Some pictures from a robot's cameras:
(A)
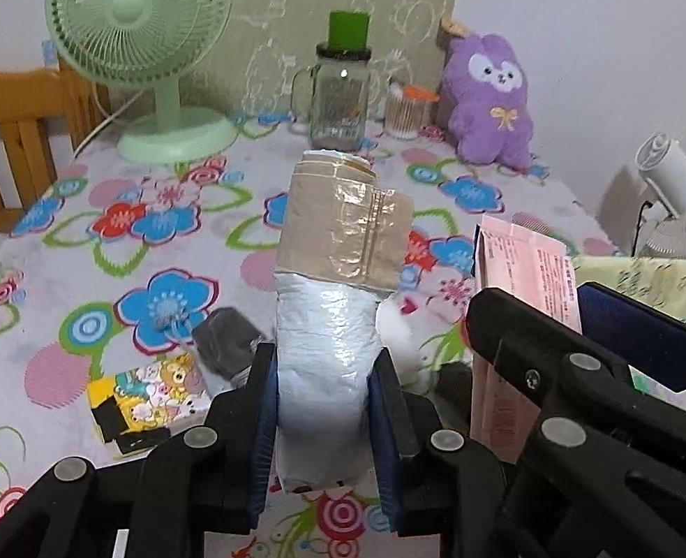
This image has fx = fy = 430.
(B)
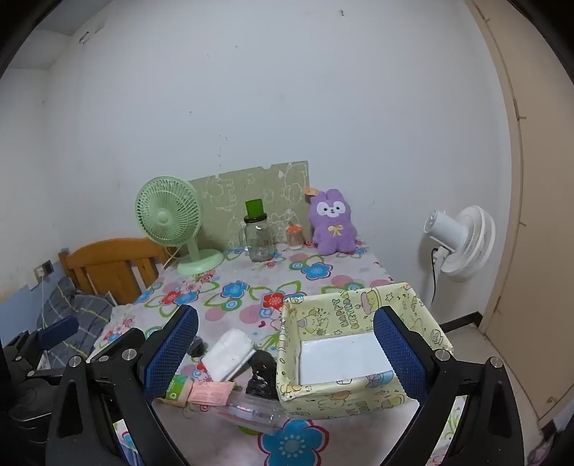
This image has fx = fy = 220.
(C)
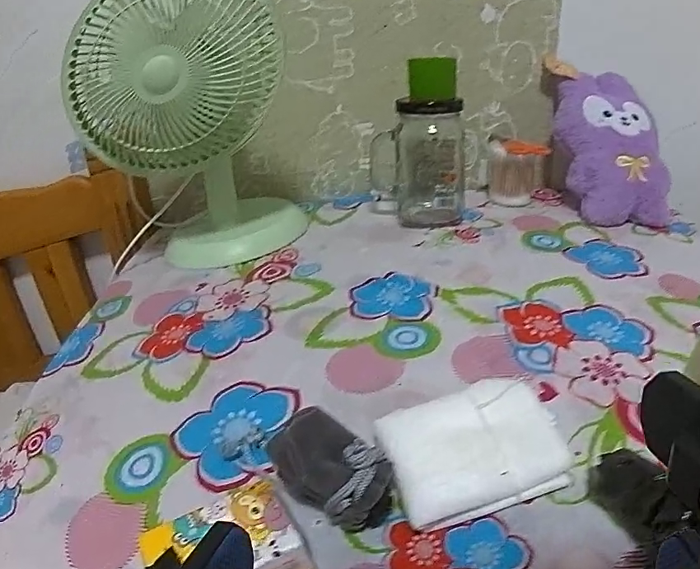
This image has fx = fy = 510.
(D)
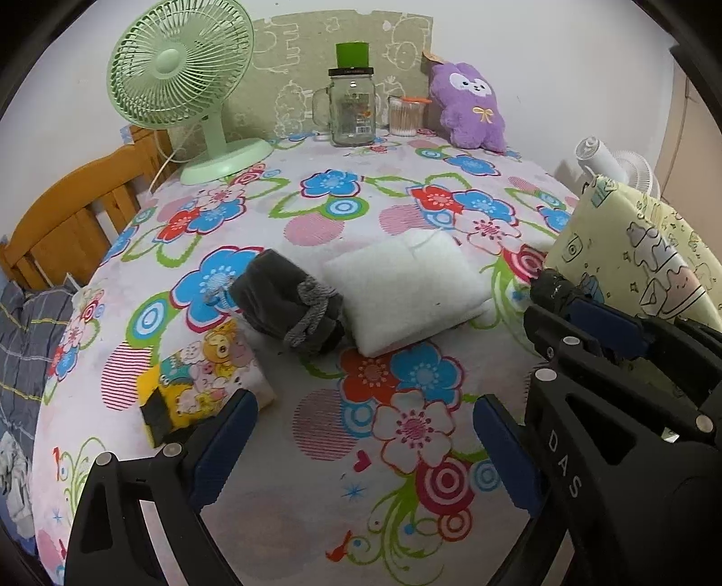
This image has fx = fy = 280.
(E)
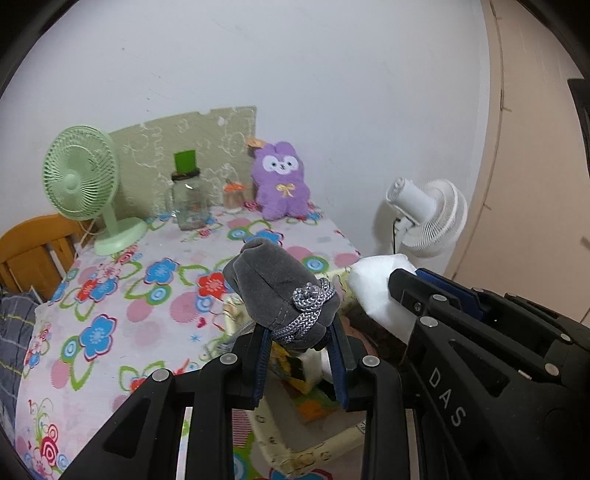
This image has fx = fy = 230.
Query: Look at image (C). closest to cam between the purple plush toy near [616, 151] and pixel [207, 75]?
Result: Pretty sure it's pixel [207, 75].
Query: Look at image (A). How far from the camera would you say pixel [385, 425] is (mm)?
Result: I'd say 90 millimeters.
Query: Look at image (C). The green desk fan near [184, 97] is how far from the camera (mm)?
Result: Roughly 415 millimeters from the viewpoint.
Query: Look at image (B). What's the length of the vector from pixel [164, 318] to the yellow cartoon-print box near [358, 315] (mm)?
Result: That's roughly 438 millimeters.
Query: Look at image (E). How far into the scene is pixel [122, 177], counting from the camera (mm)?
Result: 485 millimeters, roughly.
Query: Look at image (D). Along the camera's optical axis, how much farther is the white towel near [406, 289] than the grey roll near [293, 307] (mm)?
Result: By about 30 millimeters.
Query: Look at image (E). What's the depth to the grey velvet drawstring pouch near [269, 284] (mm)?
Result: I'd estimate 91 millimeters.
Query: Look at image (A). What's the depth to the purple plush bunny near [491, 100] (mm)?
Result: 550 millimeters from the camera.
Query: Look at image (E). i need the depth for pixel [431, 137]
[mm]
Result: Depth: 692 millimeters.
